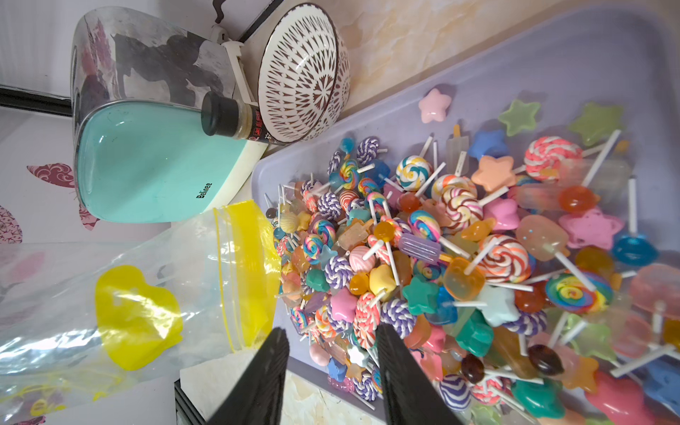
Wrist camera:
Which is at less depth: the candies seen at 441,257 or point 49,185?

candies seen at 441,257

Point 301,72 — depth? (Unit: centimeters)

27.5

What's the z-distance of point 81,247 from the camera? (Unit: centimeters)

59.8

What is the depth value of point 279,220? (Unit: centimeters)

32.0

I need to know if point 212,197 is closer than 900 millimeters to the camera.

yes

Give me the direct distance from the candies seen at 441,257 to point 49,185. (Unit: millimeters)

864

